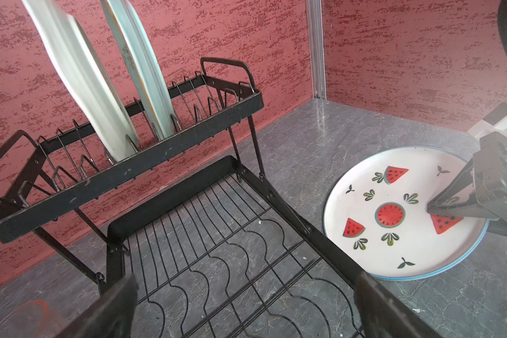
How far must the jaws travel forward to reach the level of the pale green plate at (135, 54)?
14 cm
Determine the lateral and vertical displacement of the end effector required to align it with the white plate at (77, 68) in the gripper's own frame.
13 cm to the left, then 7 cm up
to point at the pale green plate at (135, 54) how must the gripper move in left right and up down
9 cm to the left, then 8 cm up
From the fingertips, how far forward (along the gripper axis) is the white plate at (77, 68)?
13 cm
